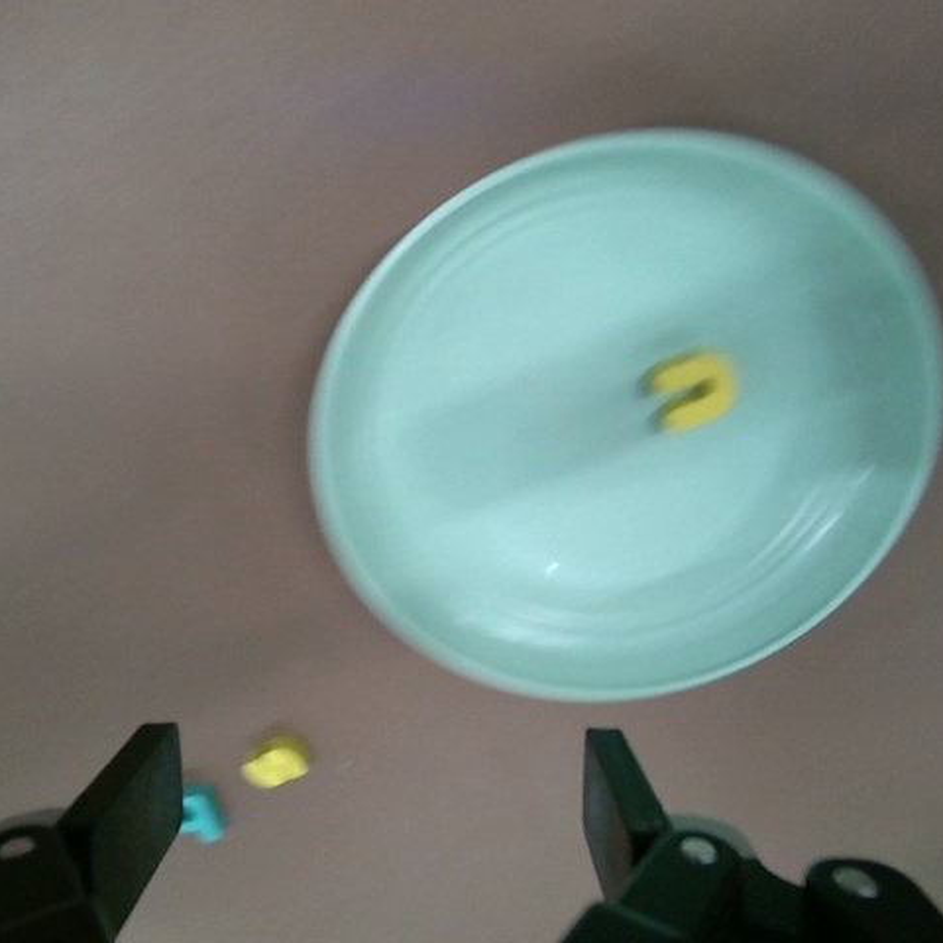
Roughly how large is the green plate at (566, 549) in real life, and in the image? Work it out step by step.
Real size ≈ 19.8 cm
Edge pixels: (321, 517), (935, 313)
Size in pixels = √((935 - 321)² + (517 - 313)²) = 647 px
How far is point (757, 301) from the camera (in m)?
0.238
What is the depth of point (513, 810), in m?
0.358
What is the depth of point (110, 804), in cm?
12.1
